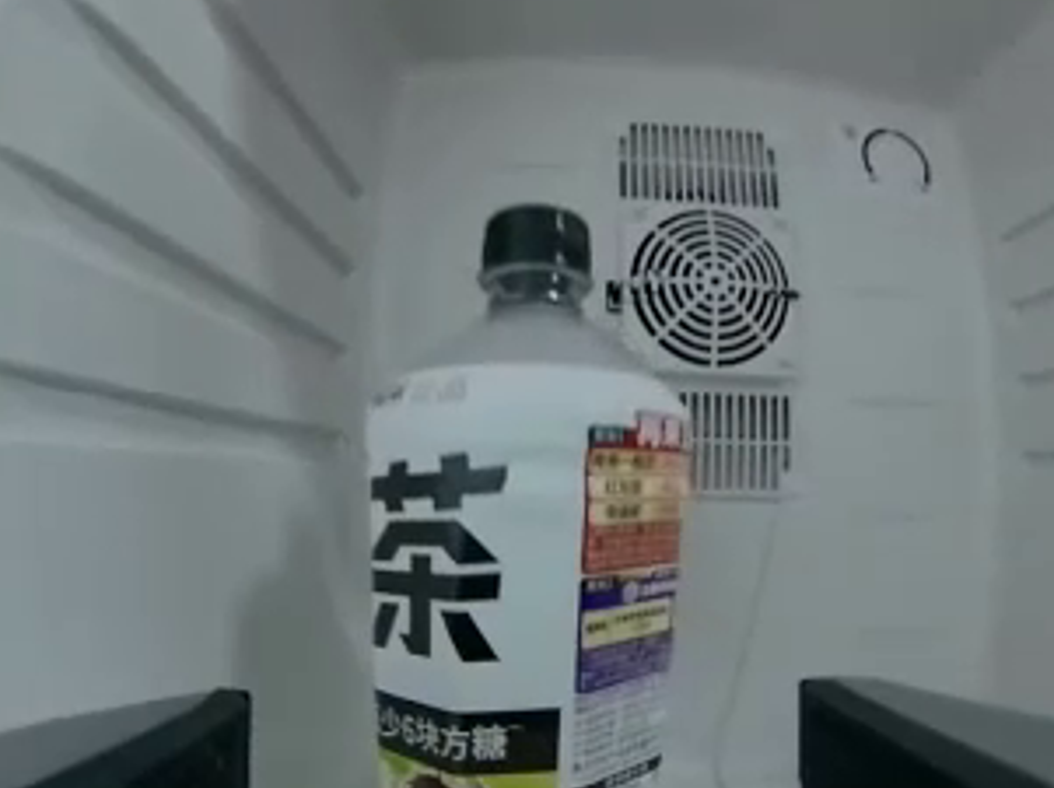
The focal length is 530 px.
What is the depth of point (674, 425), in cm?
11.7
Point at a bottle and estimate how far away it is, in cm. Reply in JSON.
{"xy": [502, 677], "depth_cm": 9.9}
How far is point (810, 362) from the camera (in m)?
0.245
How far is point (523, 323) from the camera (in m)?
0.120
